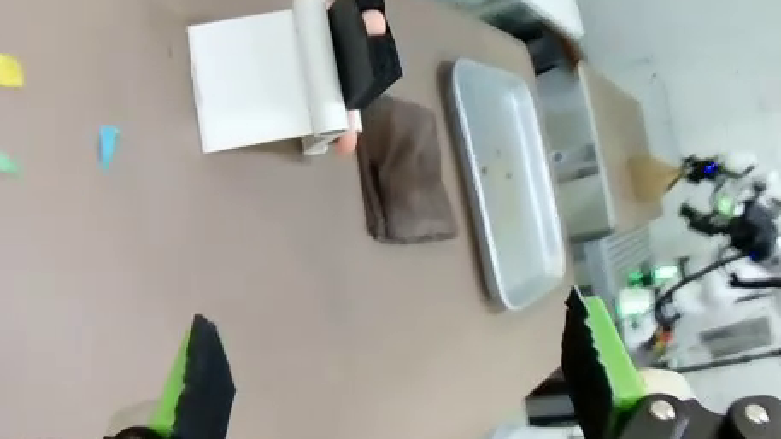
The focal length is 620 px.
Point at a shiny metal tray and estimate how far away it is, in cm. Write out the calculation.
Location: (494, 117)
Opposite edges: (484, 65), (533, 303)
Span in the image = √((533 - 484)² + (303 - 65)²) = 243 px
True span ≈ 37.1 cm
Distance = focal length · true span / span in the image = 620 · 37.1 / 243 = 94.7 cm
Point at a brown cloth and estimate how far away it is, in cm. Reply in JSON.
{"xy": [407, 207], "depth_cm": 65.9}
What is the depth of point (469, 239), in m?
0.802
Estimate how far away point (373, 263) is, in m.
0.609
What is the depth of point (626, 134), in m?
2.637
